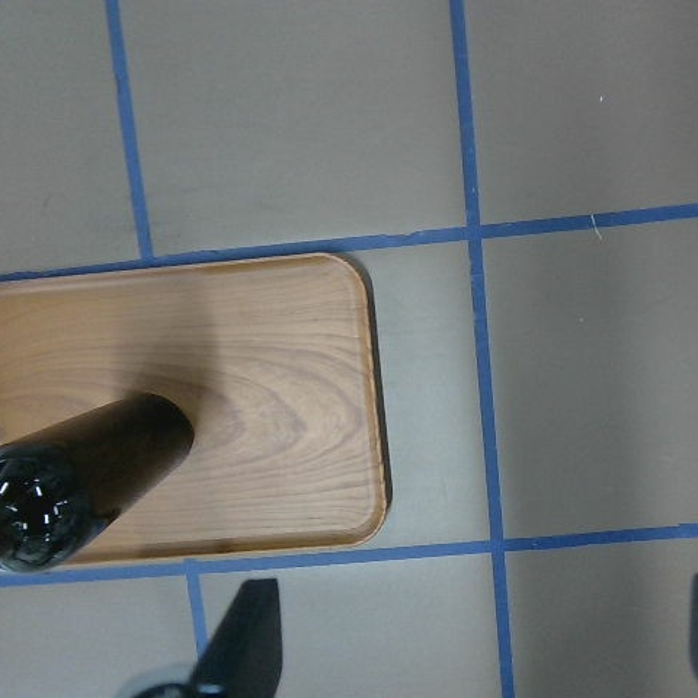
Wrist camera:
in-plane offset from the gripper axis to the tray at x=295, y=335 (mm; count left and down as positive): (112, -33)
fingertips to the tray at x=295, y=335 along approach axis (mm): 347
